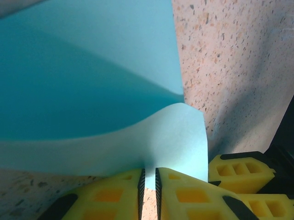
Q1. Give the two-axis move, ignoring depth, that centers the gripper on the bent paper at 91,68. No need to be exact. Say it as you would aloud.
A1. left: two centimetres and up: six centimetres

